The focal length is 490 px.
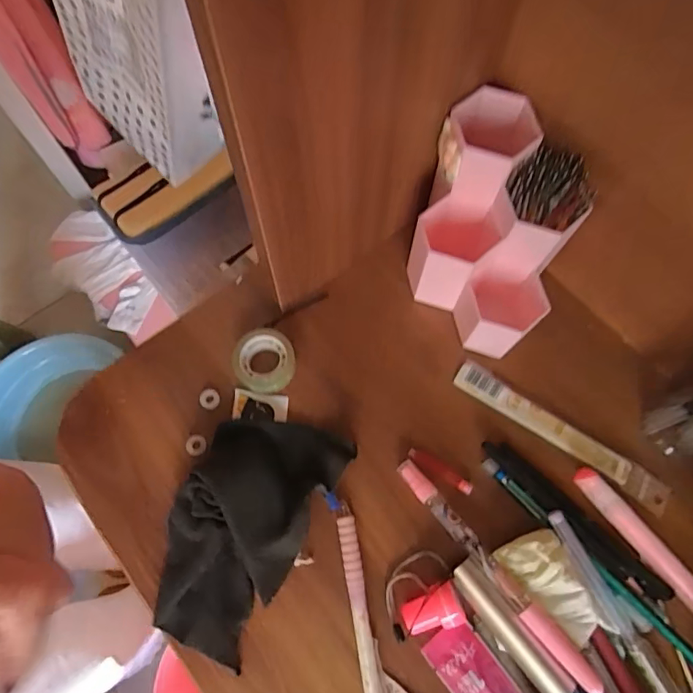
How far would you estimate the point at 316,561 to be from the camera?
336 mm

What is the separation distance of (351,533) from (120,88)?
0.330m

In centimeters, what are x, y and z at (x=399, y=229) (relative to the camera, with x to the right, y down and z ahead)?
(4.6, -10.1, 42.1)

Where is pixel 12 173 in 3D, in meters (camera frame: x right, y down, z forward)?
(-1.002, -0.519, 1.477)

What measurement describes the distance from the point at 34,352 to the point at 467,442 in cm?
115.7

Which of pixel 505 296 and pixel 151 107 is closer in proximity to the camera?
pixel 151 107

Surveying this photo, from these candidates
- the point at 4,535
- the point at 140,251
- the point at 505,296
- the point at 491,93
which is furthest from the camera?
the point at 140,251

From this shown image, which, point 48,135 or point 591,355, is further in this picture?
point 48,135

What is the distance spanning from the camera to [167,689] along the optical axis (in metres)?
0.998

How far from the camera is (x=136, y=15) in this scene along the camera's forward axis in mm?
239

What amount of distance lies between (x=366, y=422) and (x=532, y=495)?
0.130 metres

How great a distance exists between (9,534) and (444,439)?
27.2 cm

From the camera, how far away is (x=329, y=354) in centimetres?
39.4

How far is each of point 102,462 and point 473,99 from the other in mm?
376

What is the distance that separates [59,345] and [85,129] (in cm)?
50.7

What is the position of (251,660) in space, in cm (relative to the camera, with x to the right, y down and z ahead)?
(-6.1, 20.4, 31.6)

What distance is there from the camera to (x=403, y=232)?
1.394 ft

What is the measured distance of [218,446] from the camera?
346 mm

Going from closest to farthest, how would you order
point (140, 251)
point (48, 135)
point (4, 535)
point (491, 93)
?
point (4, 535), point (491, 93), point (140, 251), point (48, 135)

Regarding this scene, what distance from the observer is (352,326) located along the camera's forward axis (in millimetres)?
403

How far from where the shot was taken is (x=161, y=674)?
0.996 metres

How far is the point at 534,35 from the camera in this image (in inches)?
12.61

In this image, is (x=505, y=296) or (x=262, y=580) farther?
(x=505, y=296)
